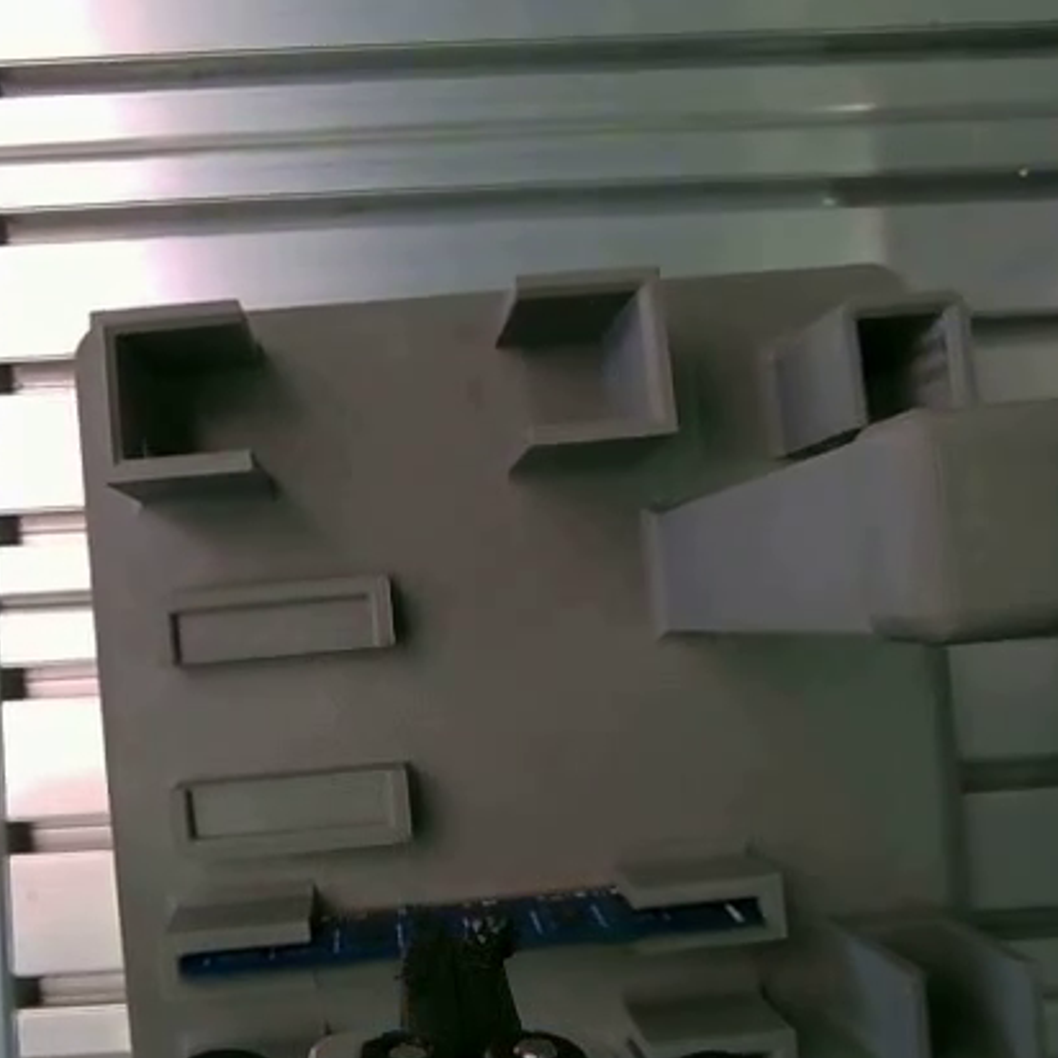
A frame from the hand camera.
How wide should I open the fingers to get around the grey fixture block at pixel <299, 617>, in millimeters? Number only.
Answer:
18
Give me a length estimate for the grey fixture block at pixel <299, 617>. Give it in millimeters. Number only.
Answer:
55
Tell me how far into the scene the grey fixture block at pixel <299, 617> sits, measured from the camera. Give it in millimeters. Number only.
Answer:
249
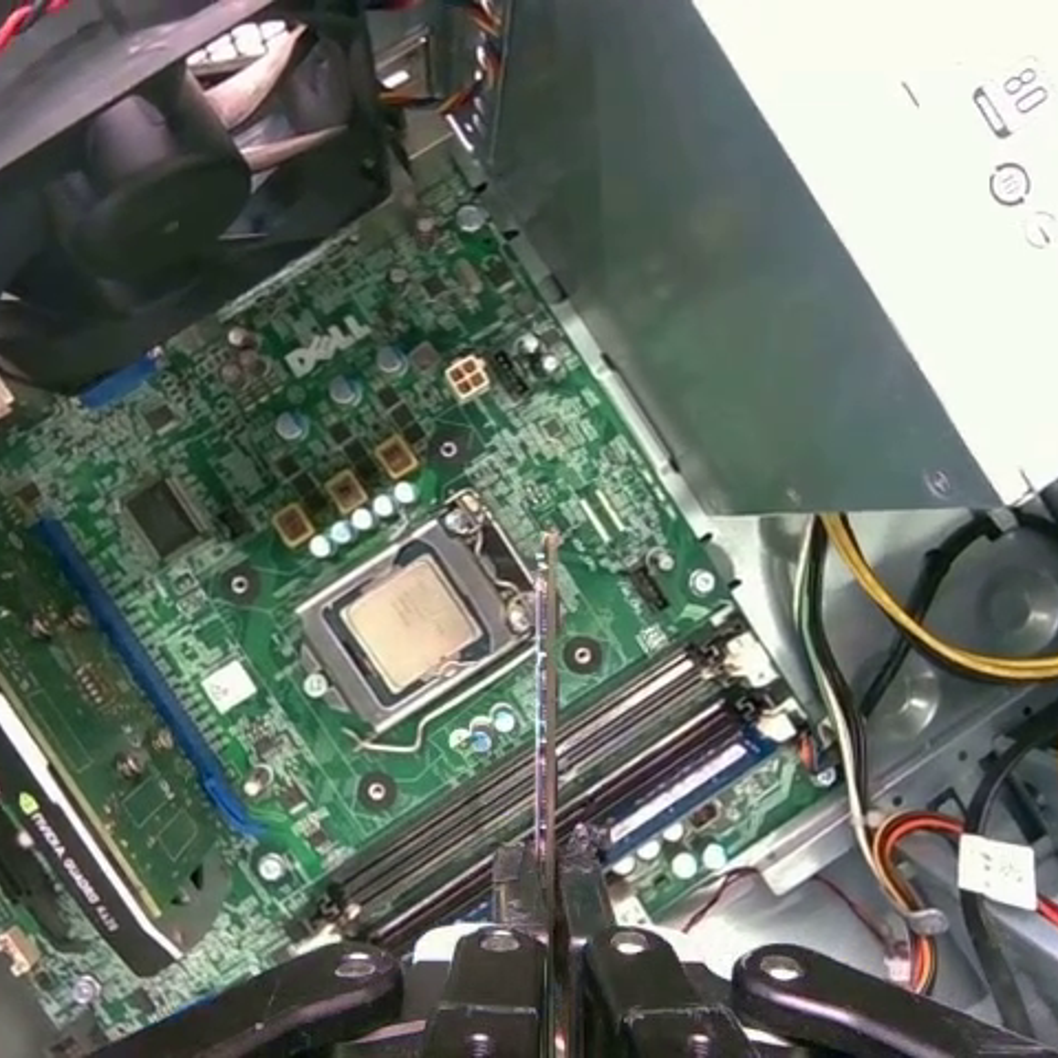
How wide should I open the fingers to get around the CPU socket at pixel <415, 629>, in millimeters? Number only.
Answer:
68
Tell me how far into the scene the fan sits, measured from the camera. Give it in millimeters. Number only.
Answer:
149
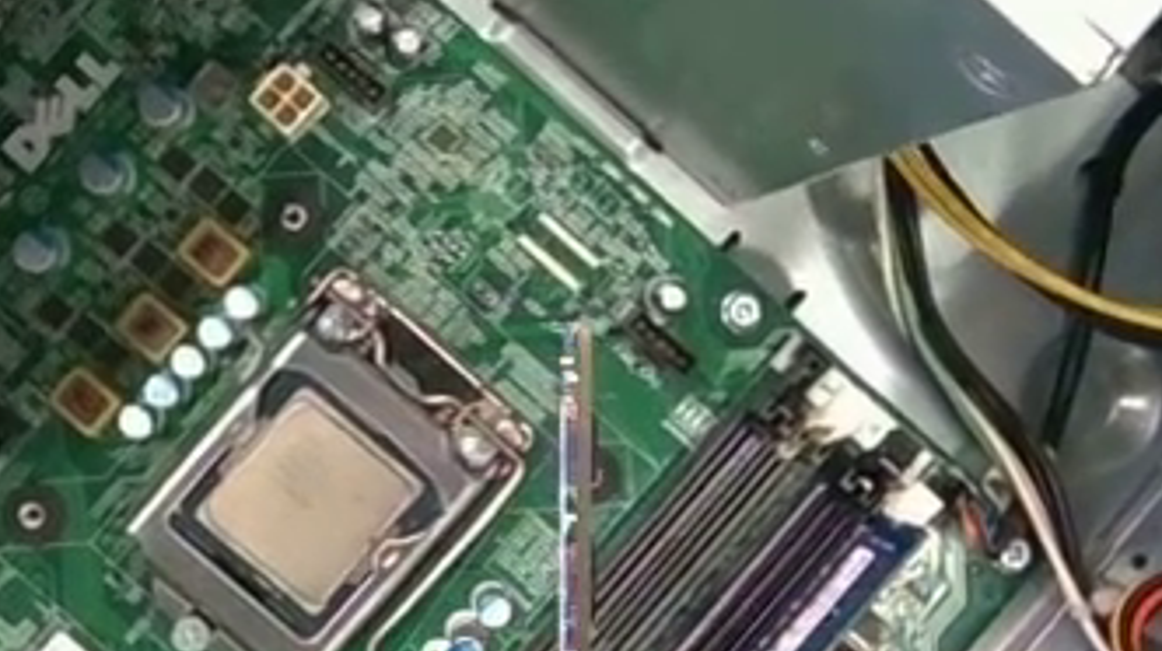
Tell me how far into the scene the CPU socket sits, measured from the camera. Give it in millimeters. Number only.
Answer:
260
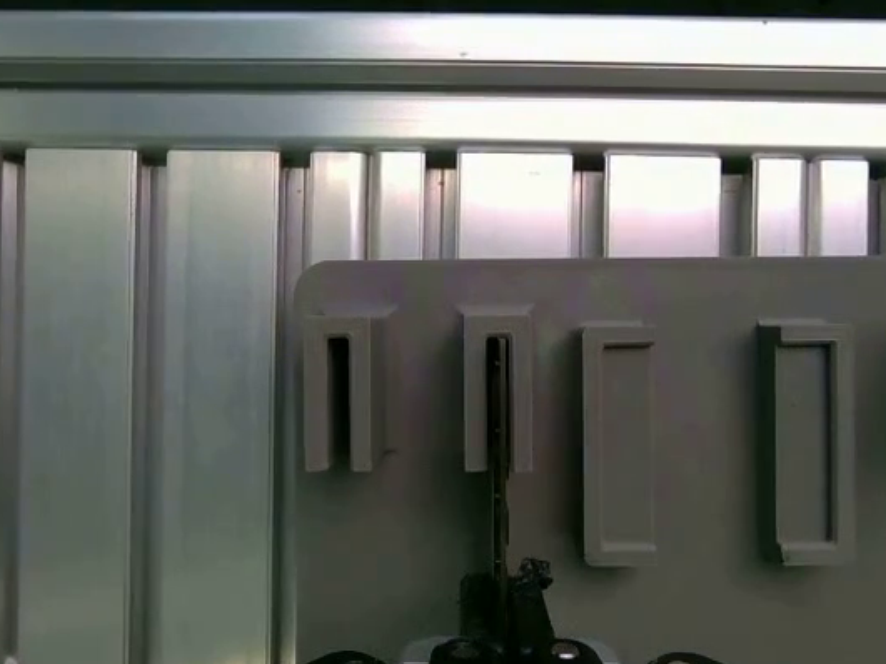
Tell me how far into the scene the matte grey fixture block at pixel <803, 356> sits, measured from the camera. Give it in millimeters. Number only.
Answer:
160
